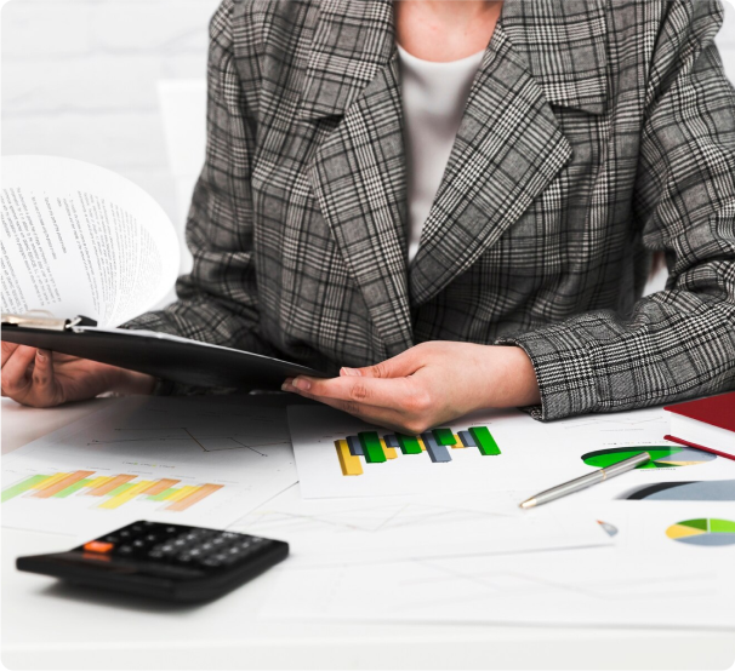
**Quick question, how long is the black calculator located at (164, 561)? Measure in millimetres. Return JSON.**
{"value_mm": 158}

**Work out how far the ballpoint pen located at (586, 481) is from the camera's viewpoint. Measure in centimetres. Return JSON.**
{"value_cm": 87.4}

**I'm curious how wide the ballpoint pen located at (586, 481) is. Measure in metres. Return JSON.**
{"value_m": 0.008}

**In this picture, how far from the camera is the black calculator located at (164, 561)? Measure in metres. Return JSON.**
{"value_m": 0.746}

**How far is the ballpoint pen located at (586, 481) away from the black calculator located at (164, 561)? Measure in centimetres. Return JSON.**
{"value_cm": 29.7}

